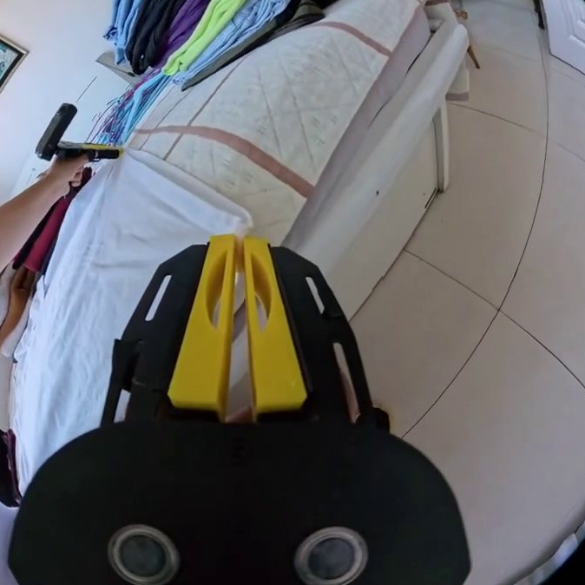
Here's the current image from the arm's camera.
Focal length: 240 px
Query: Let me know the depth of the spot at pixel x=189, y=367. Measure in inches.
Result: 2.5 in
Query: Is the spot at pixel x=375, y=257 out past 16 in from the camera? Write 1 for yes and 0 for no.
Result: 1
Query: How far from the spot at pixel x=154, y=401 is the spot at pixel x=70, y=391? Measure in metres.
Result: 0.311 m
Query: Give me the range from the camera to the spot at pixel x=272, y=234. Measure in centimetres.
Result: 21.3 cm
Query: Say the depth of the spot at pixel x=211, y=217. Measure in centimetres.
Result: 19.2 cm
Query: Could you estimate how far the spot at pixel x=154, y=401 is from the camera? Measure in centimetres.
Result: 5.5 cm
